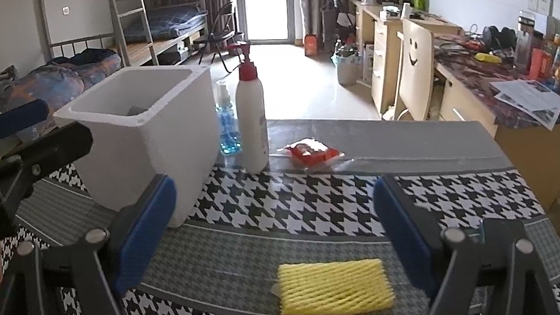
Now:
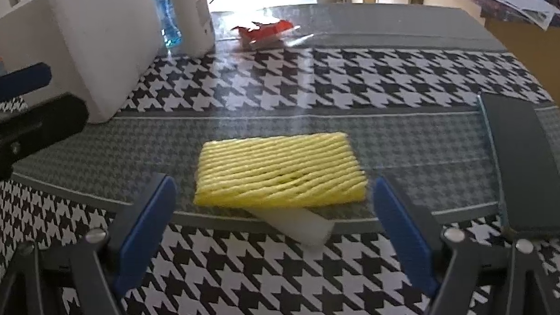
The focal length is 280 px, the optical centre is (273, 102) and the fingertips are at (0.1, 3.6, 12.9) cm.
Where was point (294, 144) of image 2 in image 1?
[346, 269]
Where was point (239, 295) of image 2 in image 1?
out of view
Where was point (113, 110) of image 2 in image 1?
[184, 216]
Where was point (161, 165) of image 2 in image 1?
[239, 276]
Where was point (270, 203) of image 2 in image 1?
[333, 313]
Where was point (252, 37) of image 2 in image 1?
[305, 163]
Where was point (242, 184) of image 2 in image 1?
[315, 301]
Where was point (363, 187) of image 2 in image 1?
[392, 300]
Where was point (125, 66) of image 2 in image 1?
[193, 179]
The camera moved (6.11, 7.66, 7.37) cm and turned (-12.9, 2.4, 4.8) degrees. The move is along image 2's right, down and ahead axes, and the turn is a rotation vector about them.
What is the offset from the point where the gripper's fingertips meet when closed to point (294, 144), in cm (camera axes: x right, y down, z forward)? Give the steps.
Same point in image 1: (346, 269)
Lens distortion: too large to triangulate
Depth by eye ≈ 20.7 cm
Right of the camera = (x - centre x) × depth / focal length = (294 - 273) × 20.7 / 280 = 1.6 cm
Down from the camera = (y - centre y) × depth / focal length = (144 - 102) × 20.7 / 280 = 3.1 cm
Offset = (right, down, depth) - fingertips = (1.6, 3.1, 20.7) - (0.1, 3.6, 12.9) = (1.5, -0.5, 7.8) cm
Between the fingers? no
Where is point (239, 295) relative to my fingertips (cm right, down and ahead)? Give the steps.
Same point in image 1: out of view, so can't triangulate
Depth by eye ≈ 13.7 cm
Right of the camera ≈ -2.0 cm
Down from the camera ≈ 11.6 cm
Offset = (right, down, depth) - fingertips = (-2.0, 11.6, 13.7) - (0.1, 3.6, 12.9) = (-2.1, 8.0, 0.8) cm
Between the fingers? no
